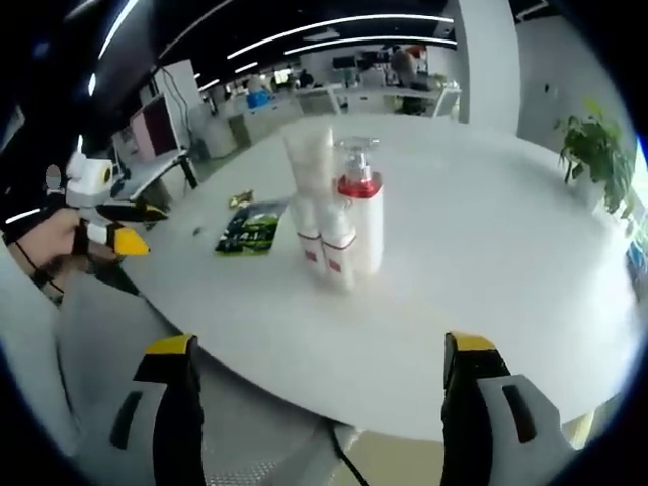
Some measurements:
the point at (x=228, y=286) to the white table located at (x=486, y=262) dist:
39 cm
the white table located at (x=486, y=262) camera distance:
24 cm
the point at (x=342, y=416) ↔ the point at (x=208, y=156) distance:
442 cm
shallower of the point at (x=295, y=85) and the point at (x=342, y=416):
The point at (x=342, y=416)
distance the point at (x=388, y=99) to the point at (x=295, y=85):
362 cm
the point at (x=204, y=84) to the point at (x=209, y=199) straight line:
560 cm
